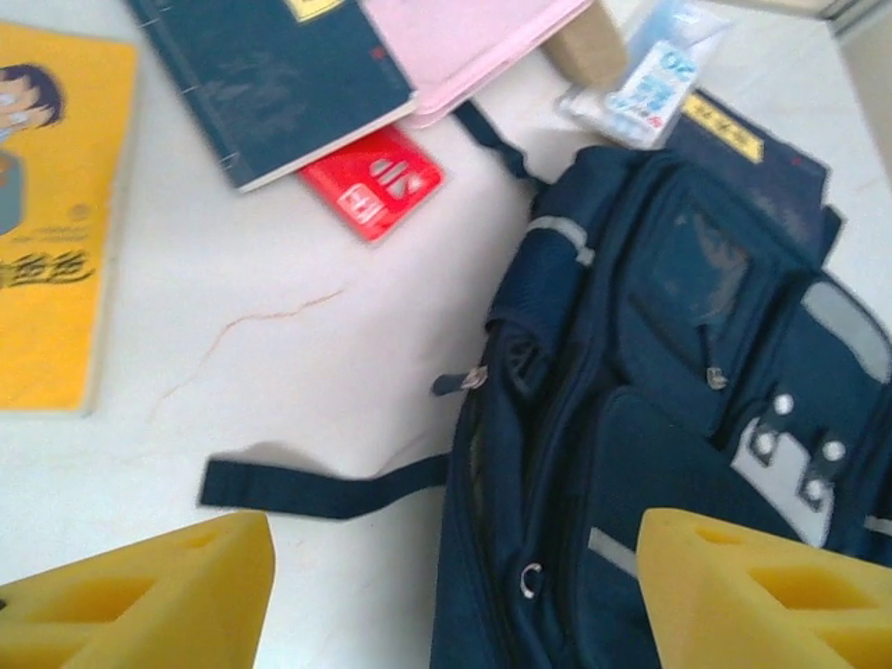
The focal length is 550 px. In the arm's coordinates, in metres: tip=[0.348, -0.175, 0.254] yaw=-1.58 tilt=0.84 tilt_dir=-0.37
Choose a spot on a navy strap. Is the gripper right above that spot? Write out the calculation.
Navy strap: at (233, 484)
Spot straight below the gripper: (303, 514)
Gap right in the image ≈ -0.038 m
Gap up in the image ≈ 0.015 m
Image right, in the arm's axes = (cos(yaw), sin(yaw)) = (cos(-1.58), sin(-1.58)) = (-0.009, -1.000)
Image up, in the arm's axes = (-sin(yaw), cos(yaw)) = (1.000, -0.009)
Move = gap right · image right + gap up · image up = -0.038 · (-0.009, -1.000) + 0.015 · (1.000, -0.009) = (0.015, 0.038) m
New position = tip + move = (0.348, -0.175) + (0.015, 0.038) = (0.363, -0.137) m
Length of the move = √(0.015² + 0.038²) = 0.041 m
Lined up (within 0.02 m)? 0.041 ≥ 0.02, so no
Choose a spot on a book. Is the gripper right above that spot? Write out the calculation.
Book: at (283, 80)
Spot straight below the gripper: (303, 514)
Gap right in the image ≈ -0.035 m
Gap up in the image ≈ 0.256 m
Image right, in the arm's axes = (cos(yaw), sin(yaw)) = (cos(-1.58), sin(-1.58)) = (-0.009, -1.000)
Image up, in the arm's axes = (-sin(yaw), cos(yaw)) = (1.000, -0.009)
Move = gap right · image right + gap up · image up = -0.035 · (-0.009, -1.000) + 0.256 · (1.000, -0.009) = (0.256, 0.033) m
New position = tip + move = (0.348, -0.175) + (0.256, 0.033) = (0.604, -0.142) m
Length of the move = √(0.256² + 0.033²) = 0.258 m
Lined up (within 0.02 m)? 0.258 ≥ 0.02, so no
